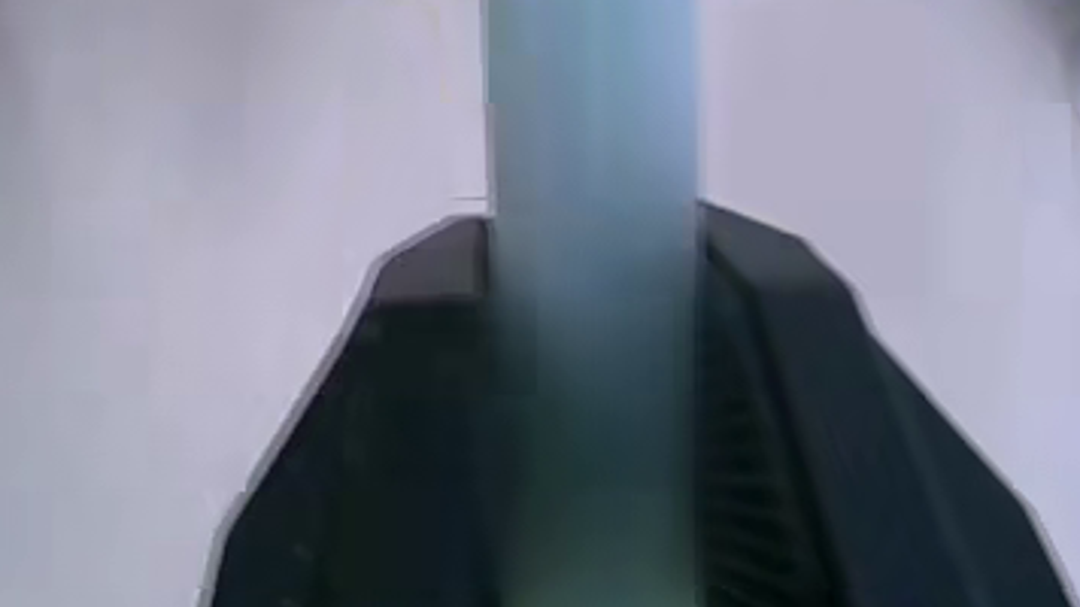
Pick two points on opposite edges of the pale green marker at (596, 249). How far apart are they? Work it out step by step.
Actual size ~ 1.4 cm
Opposite edges: (492, 251), (695, 249)
Apparent size = sqrt((695 - 492)**2 + (251 - 249)**2) = 203 px
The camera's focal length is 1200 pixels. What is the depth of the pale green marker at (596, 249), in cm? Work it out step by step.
Distance from the camera = focal length * actual size / apparent size = 1200 * 1.4 / 203 = 8.3 cm
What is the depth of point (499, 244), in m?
0.082
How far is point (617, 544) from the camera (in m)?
0.082
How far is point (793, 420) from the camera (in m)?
0.066
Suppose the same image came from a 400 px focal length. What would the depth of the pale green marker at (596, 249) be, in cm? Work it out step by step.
Distance from the camera = focal length * actual size / apparent size = 400 * 1.4 / 203 = 2.8 cm
